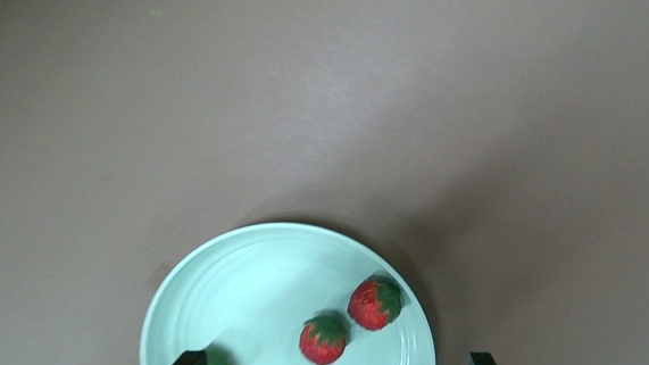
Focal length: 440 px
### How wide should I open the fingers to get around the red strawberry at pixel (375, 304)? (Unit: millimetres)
35 millimeters

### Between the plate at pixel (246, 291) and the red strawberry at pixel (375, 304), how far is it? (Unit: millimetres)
93 millimeters

